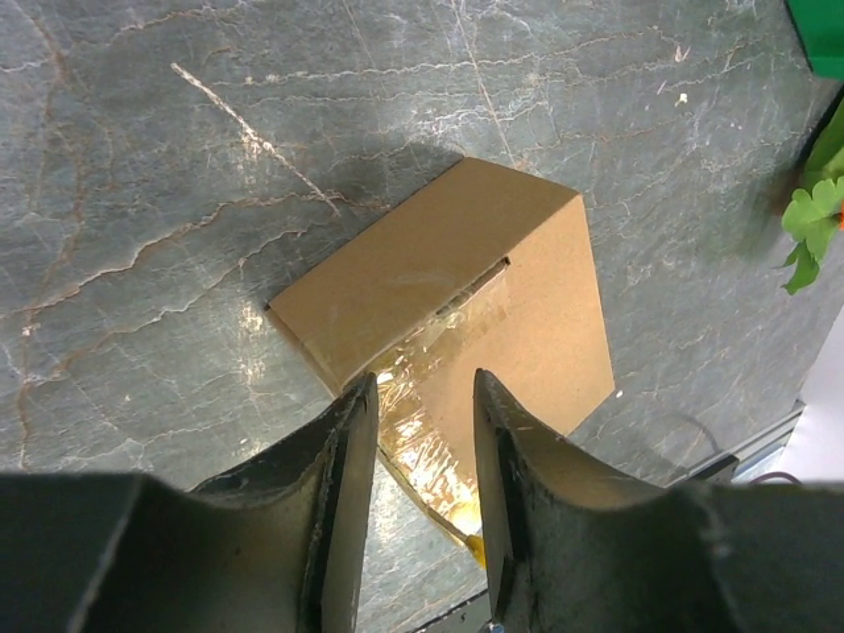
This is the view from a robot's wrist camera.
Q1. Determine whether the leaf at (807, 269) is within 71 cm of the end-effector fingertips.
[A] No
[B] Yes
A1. [B] Yes

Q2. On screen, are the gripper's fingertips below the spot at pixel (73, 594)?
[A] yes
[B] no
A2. [B] no

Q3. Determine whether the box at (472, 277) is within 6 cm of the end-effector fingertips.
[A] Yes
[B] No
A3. [A] Yes

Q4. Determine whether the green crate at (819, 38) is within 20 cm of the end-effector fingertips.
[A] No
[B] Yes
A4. [A] No

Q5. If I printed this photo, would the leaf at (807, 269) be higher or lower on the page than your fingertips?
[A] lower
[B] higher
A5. [B] higher

